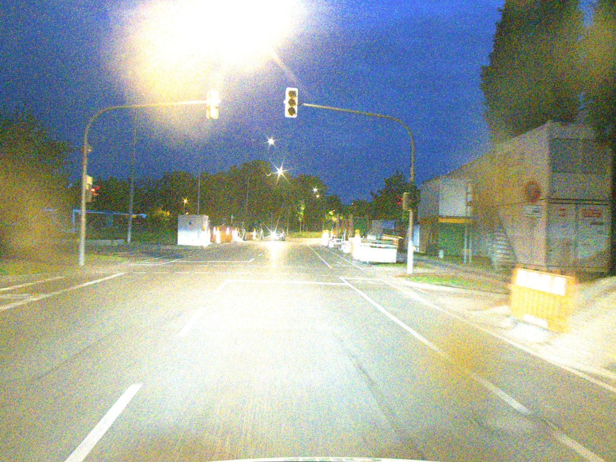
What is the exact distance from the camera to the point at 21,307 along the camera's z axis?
1121cm

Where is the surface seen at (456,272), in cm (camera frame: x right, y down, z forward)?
(546, 144, 2293)

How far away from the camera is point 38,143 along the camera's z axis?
100ft

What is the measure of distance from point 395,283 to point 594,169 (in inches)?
419

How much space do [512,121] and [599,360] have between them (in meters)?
28.0

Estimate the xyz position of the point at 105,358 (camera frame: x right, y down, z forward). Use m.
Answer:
(-2.33, 1.39, 7.12)

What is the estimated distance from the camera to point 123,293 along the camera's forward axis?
45.2ft

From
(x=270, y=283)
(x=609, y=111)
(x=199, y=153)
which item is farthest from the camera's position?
(x=199, y=153)

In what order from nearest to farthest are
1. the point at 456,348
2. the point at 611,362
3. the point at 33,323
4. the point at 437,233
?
the point at 611,362 → the point at 456,348 → the point at 33,323 → the point at 437,233

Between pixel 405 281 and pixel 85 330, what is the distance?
1189cm

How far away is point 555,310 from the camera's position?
31.0 ft

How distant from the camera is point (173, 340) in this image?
27.0 feet

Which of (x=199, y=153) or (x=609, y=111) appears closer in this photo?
(x=609, y=111)

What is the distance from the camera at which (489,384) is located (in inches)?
245

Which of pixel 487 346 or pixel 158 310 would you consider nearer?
pixel 487 346

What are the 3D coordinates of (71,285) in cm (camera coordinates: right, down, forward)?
(-593, 130, 1548)

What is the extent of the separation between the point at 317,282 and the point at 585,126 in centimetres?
1317

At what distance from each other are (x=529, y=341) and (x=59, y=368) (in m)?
6.45

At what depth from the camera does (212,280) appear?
17.1m

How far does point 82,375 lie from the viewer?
6.28m

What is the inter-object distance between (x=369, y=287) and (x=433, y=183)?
32.0 meters

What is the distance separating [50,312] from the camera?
1064 centimetres

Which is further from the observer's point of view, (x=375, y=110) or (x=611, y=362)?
(x=375, y=110)
